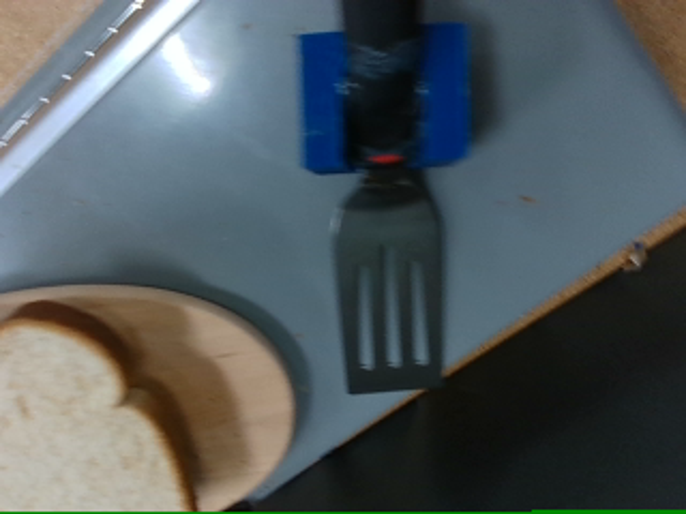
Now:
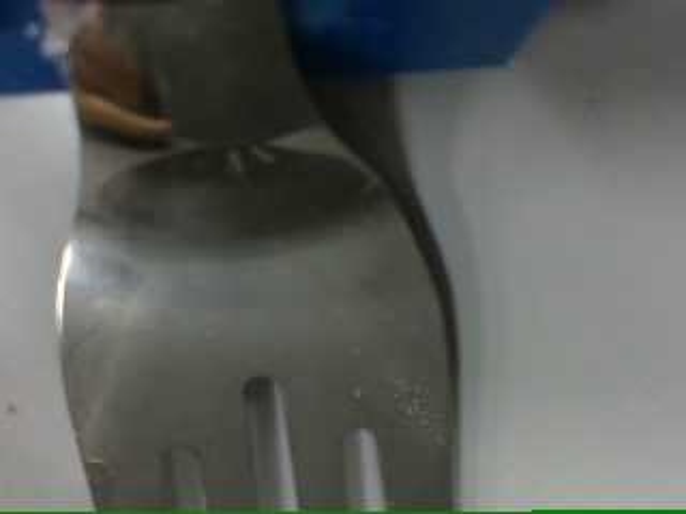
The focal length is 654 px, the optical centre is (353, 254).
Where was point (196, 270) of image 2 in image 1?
[354, 217]
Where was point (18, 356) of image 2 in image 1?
[298, 243]
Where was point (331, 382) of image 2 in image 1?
[393, 251]
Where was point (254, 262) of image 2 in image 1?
[371, 214]
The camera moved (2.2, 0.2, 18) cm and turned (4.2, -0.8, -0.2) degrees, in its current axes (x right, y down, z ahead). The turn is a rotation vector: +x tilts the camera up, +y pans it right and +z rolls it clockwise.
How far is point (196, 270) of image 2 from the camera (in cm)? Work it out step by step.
In image 1: (354, 217)
Lens distortion: small
Corrected for the turn = (354, 217) rotated by (-4.2, 0.8, 0.2) degrees = (363, 265)
Shift in x = 363 - 196 = 167 px
Pixels from centre = 363 - 353 = 10 px
Depth = (focal length · move right - pixels from centre · move ahead) / shift = (654 · 2.2 - 10 · 18) / 167 = (1438.8 - 180) / 167 = 1258.8 / 167 = 7.5 cm
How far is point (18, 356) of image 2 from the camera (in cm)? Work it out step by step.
In image 1: (298, 243)
Lens distortion: small
Corrected for the turn = (298, 243) rotated by (-4.2, 0.8, 0.2) degrees = (307, 291)
Shift in x = 307 - 18 = 289 px
Pixels from centre = 307 - 353 = -46 px
Depth = (focal length · move right - pixels from centre · move ahead) / shift = (654 · 2.2 - (-46) · 18) / 289 = (1438.8 - (-828)) / 289 = 2266.8 / 289 = 7.8 cm
